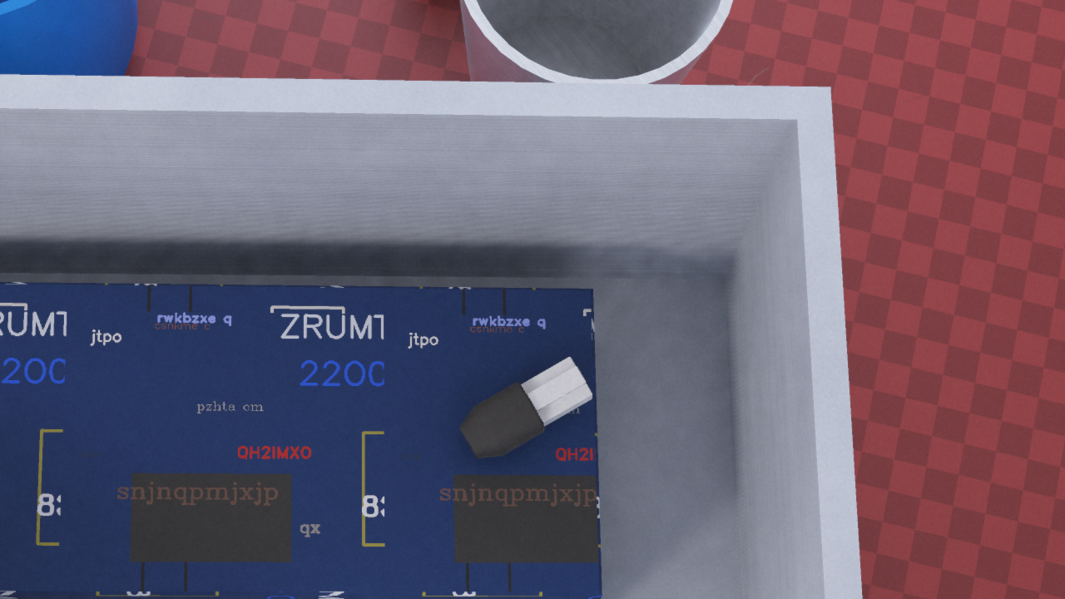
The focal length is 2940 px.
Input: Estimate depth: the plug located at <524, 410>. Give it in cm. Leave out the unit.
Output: 75.6
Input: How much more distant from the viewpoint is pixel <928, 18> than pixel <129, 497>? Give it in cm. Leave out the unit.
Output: 11.4
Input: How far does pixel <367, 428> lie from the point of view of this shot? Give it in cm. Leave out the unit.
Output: 76.7
